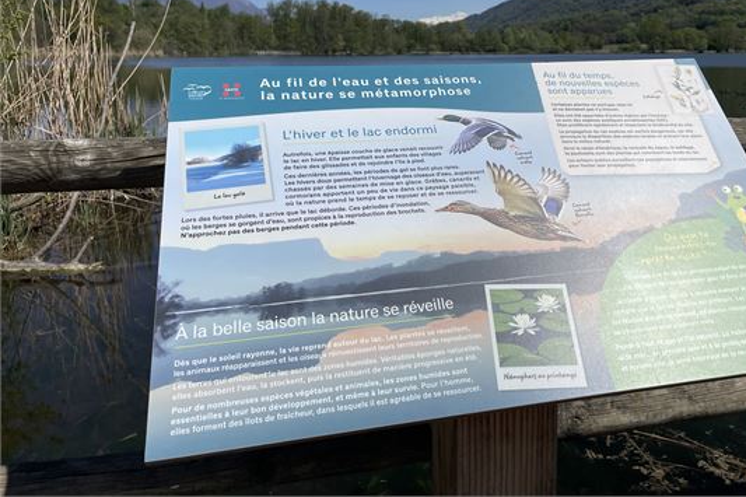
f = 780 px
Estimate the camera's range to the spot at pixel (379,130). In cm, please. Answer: It's 104.4 cm away.
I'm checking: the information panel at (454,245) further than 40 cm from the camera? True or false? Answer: True
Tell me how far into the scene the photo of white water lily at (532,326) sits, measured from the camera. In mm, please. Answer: Depth: 927 mm.
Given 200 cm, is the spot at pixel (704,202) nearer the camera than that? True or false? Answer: True
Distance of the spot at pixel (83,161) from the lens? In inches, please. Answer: About 43.6 in.
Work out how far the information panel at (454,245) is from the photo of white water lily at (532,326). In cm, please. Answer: About 13.5 cm.
